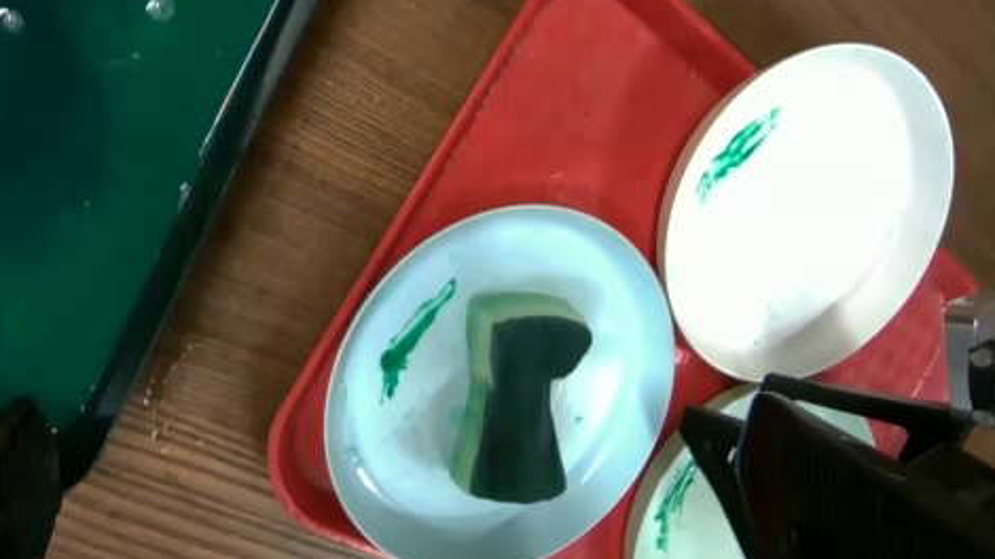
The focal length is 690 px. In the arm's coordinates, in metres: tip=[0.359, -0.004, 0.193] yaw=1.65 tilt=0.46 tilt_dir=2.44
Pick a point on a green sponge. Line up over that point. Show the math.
Green sponge: pixel (528, 327)
Where the gripper would land: (234, 205)
Error right in the image ~ 0.123 m
Error up in the image ~ -0.054 m
Image right, in the arm's axes = (cos(yaw), sin(yaw)) = (cos(1.65), sin(1.65)) = (-0.079, 0.997)
Image up, in the arm's axes = (-sin(yaw), cos(yaw)) = (-0.997, -0.079)
Move = error right * image right + error up * image up = 0.123 * (-0.079, 0.997) + (-0.054) * (-0.997, -0.079) = (0.044, 0.127) m
Goal = tip + move = (0.359, -0.004) + (0.044, 0.127) = (0.403, 0.123) m
Distance to move = sqrt(0.044**2 + 0.127**2) = 0.134 m
Lined up before the move (within 0.02 m)? 0.134 >= 0.02, so no
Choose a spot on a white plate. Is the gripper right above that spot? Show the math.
White plate: pixel (532, 248)
Where the gripper would land: (234, 205)
Error right in the image ~ 0.140 m
Error up in the image ~ -0.026 m
Image right, in the arm's axes = (cos(yaw), sin(yaw)) = (cos(1.65), sin(1.65)) = (-0.079, 0.997)
Image up, in the arm's axes = (-sin(yaw), cos(yaw)) = (-0.997, -0.079)
Move = error right * image right + error up * image up = 0.140 * (-0.079, 0.997) + (-0.026) * (-0.997, -0.079) = (0.015, 0.142) m
Goal = tip + move = (0.359, -0.004) + (0.015, 0.142) = (0.374, 0.138) m
Distance to move = sqrt(0.015**2 + 0.142**2) = 0.143 m
Lined up (within 0.02 m)? 0.143 >= 0.02, so no
